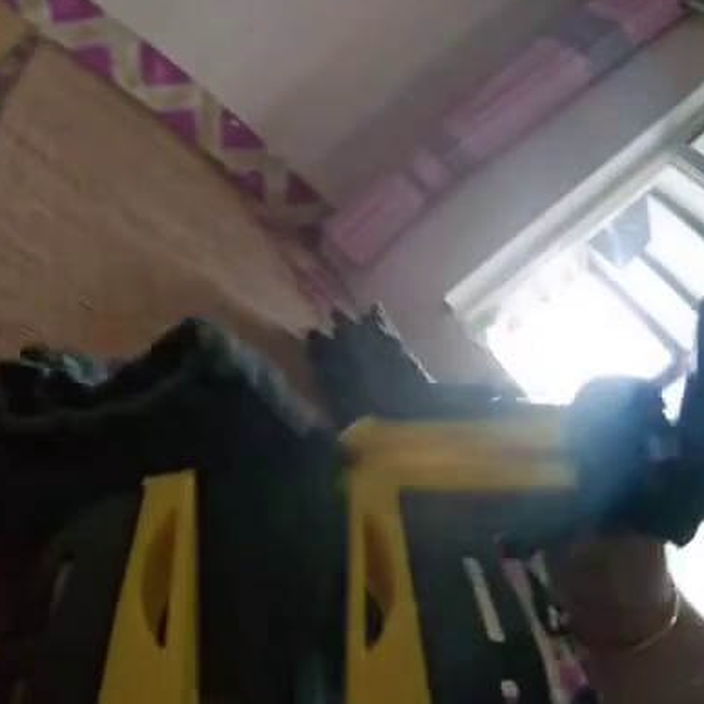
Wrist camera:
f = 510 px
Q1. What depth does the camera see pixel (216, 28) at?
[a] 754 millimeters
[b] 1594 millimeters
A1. [b]

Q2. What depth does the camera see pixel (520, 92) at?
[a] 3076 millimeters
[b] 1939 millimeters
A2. [b]

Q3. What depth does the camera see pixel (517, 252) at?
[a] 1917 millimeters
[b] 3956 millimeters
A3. [a]

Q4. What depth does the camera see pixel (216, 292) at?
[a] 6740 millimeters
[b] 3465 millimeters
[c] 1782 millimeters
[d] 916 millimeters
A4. [d]

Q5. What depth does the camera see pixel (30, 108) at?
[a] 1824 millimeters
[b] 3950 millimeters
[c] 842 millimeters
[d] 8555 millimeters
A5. [c]

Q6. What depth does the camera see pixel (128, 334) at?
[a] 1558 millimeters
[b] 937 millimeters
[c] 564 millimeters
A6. [c]

